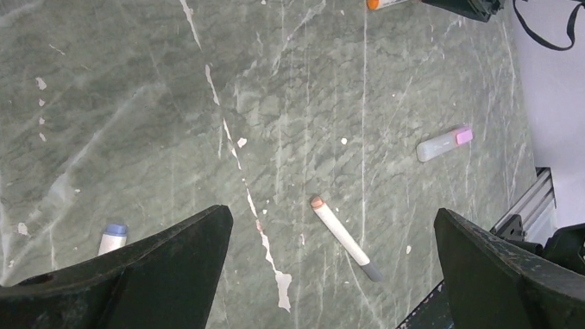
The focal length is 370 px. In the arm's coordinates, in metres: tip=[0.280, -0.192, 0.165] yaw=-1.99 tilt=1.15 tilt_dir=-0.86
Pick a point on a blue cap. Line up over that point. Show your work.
Blue cap: pixel (115, 228)
Spot straight below the gripper: (183, 206)
Gap right in the picture ~ -0.044 m
Gap up in the picture ~ -0.013 m
Picture right, in the arm's axes = (cos(yaw), sin(yaw)) = (cos(-1.99), sin(-1.99)) = (-0.407, -0.913)
Picture up, in the arm's axes = (-sin(yaw), cos(yaw)) = (0.913, -0.407)
Move = gap right * picture right + gap up * picture up = -0.044 * (-0.407, -0.913) + (-0.013) * (0.913, -0.407) = (0.006, 0.045) m
Target = tip + move = (0.280, -0.192) + (0.006, 0.045) = (0.286, -0.147) m
Length of the move = sqrt(0.006**2 + 0.045**2) = 0.045 m
Lined up already (within 0.02 m)? 0.045 >= 0.02, so no
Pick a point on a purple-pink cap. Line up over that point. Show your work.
Purple-pink cap: pixel (462, 137)
Spot straight below the gripper: (183, 206)
Gap right in the picture ~ 0.361 m
Gap up in the picture ~ 0.095 m
Picture right, in the arm's axes = (cos(yaw), sin(yaw)) = (cos(-1.99), sin(-1.99)) = (-0.407, -0.913)
Picture up, in the arm's axes = (-sin(yaw), cos(yaw)) = (0.913, -0.407)
Move = gap right * picture right + gap up * picture up = 0.361 * (-0.407, -0.913) + 0.095 * (0.913, -0.407) = (-0.060, -0.368) m
Target = tip + move = (0.280, -0.192) + (-0.060, -0.368) = (0.220, -0.560) m
Length of the move = sqrt((-0.060)**2 + (-0.368)**2) = 0.373 m
Lined up already (within 0.02 m)? 0.373 >= 0.02, so no
